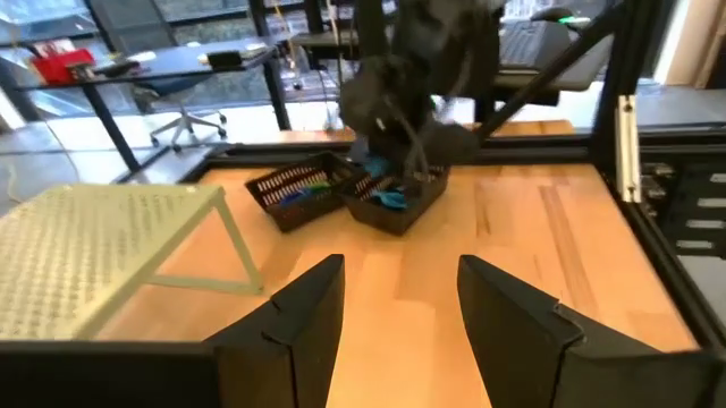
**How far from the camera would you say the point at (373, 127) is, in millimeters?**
374 mm.

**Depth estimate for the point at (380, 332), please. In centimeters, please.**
38.6 cm.

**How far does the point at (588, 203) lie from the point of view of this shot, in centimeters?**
51.4 cm.

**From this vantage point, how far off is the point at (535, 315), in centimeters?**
6.9 cm.

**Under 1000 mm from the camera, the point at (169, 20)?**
No.

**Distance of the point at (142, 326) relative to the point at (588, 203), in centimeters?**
60.4 cm.

